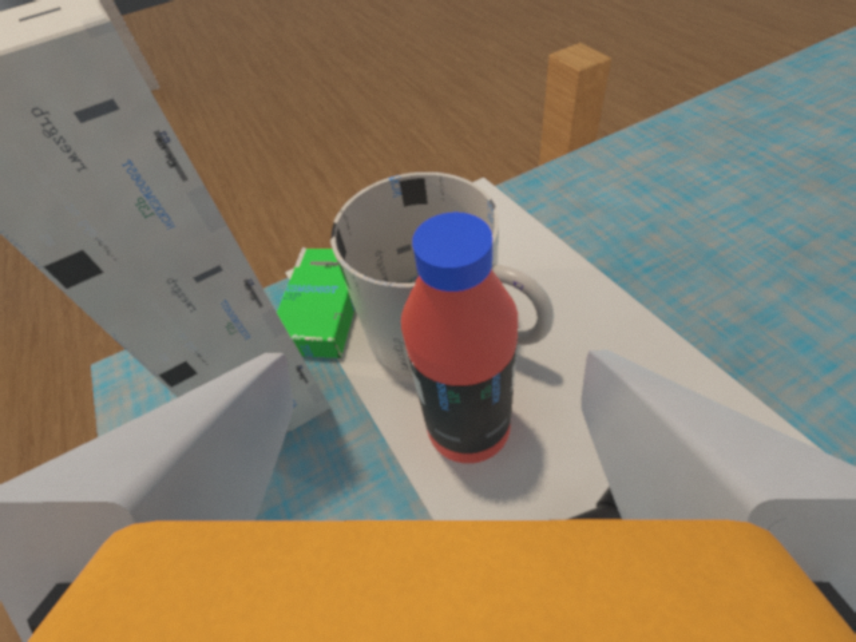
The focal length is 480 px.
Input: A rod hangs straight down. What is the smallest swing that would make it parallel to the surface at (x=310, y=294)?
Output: 90 deg
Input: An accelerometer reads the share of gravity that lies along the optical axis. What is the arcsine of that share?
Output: 52 deg
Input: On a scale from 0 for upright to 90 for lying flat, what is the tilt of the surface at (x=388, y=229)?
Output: 1 deg
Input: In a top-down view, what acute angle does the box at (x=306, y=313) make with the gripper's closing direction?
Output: 83 deg
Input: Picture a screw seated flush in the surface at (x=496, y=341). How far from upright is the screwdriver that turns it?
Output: 67 deg
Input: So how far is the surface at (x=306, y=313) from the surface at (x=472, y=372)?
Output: 17 centimetres
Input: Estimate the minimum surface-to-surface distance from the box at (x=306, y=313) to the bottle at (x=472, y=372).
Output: 8 centimetres
